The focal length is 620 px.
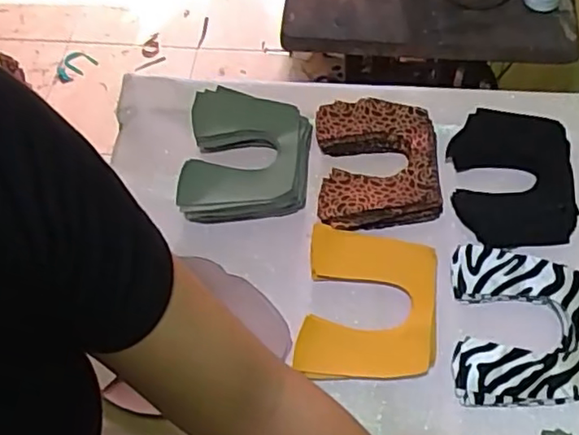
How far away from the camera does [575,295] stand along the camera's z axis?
0.602 metres

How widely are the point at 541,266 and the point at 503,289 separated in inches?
1.79

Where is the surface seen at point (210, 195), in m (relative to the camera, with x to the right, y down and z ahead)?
(-0.086, -0.024, 0.670)

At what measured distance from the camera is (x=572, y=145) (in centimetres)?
70.8

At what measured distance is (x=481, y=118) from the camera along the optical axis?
0.709 m

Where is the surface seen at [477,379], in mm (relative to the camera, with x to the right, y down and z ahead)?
(169, 146, 558)

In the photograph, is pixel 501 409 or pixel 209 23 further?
pixel 209 23

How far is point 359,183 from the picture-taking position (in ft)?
2.220

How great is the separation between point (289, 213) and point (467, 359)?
9.52 inches

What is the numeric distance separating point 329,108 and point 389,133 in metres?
0.076

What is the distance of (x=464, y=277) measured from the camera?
0.615 m

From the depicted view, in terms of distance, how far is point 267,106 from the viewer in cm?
71.9

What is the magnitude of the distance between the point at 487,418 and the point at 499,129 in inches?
12.75

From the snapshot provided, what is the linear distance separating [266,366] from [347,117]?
414mm

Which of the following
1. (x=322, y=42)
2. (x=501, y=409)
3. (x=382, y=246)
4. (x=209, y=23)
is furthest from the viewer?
(x=209, y=23)

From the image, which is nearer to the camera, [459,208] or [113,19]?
[459,208]

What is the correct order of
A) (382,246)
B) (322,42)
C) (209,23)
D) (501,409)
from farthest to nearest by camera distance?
(209,23), (322,42), (382,246), (501,409)

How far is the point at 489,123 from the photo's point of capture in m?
0.711

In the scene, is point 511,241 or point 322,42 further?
point 322,42

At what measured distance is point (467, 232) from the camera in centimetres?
66.5

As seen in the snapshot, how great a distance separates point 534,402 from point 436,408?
0.089 metres

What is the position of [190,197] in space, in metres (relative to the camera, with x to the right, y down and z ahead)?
(-0.107, -0.022, 0.672)

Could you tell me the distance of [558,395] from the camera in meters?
0.550
